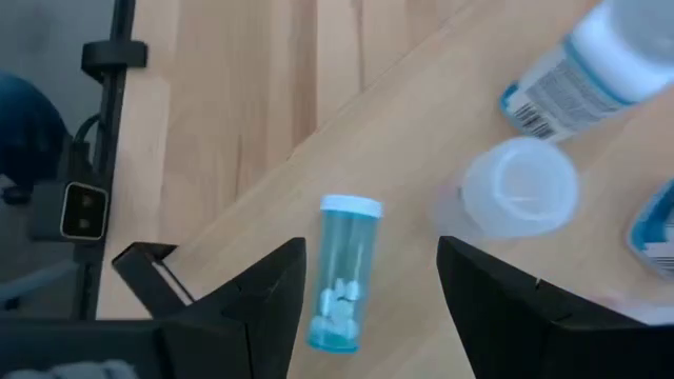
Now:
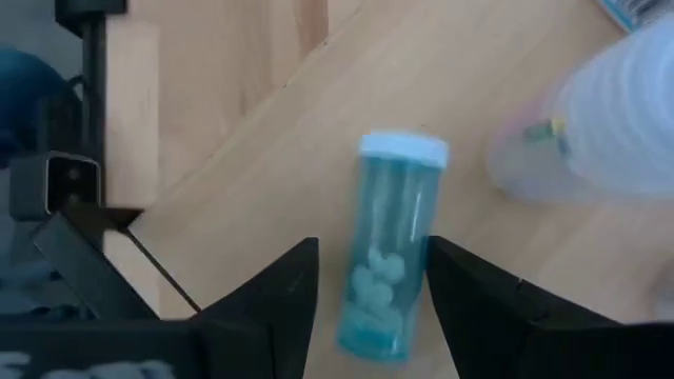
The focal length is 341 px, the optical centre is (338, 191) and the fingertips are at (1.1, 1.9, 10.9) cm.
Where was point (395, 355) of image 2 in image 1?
[349, 349]
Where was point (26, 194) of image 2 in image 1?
[45, 217]
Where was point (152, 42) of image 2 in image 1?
[165, 95]
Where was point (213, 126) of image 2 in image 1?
[211, 170]
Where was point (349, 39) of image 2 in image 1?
[336, 128]
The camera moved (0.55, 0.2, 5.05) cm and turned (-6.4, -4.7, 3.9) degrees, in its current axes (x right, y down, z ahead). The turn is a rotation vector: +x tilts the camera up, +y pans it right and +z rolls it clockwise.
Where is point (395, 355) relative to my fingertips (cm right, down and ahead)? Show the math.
Same point in image 1: (349, 349)
Lens distortion: small
Corrected for the turn = (349, 349) rotated by (6.4, 4.7, -3.9) degrees = (385, 304)
Shift in y = 304 - 355 = -51 px
Pixels from centre = 304 - 191 = 113 px
Depth = (focal length * move down - pixels from centre * move ahead) / shift = (341 * 0.2 - 113 * 5.05) / (-51) = (68.2 - 570.65) / (-51) = -502.45 / (-51) = 9.9 cm
Right of the camera = (x - centre x) * depth / focal length = (395 - 338) * 9.9 / 341 = 1.7 cm
Down from the camera = (y - centre y) * depth / focal length = (355 - 191) * 9.9 / 341 = 4.8 cm
Offset = (right, down, depth) - fingertips = (1.7, 4.8, 9.9) - (1.1, 1.9, 10.9) = (0.6, 2.9, -1.0) cm
Would the fingertips close on that exact spot? no
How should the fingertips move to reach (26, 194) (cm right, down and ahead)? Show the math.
Same point in image 1: (45, 217)
Lens distortion: small
Corrected for the turn = (45, 217) rotated by (6.4, 4.7, -3.9) degrees = (93, 196)
Shift in x = 93 - 26 = 67 px
Pixels from centre = 93 - 338 = -245 px
Depth = (focal length * move right - pixels from centre * move ahead) / shift = (341 * 0.55 - (-245) * 5.05) / 67 = (187.55 - (-1237.25)) / 67 = 1424.8 / 67 = 21.3 cm
Right of the camera ≈ -19.7 cm
Down from the camera ≈ 0.2 cm
Offset = (right, down, depth) - fingertips = (-19.7, 0.2, 21.3) - (1.1, 1.9, 10.9) = (-20.8, -1.7, 10.4) cm
Would the fingertips close on that exact spot? no
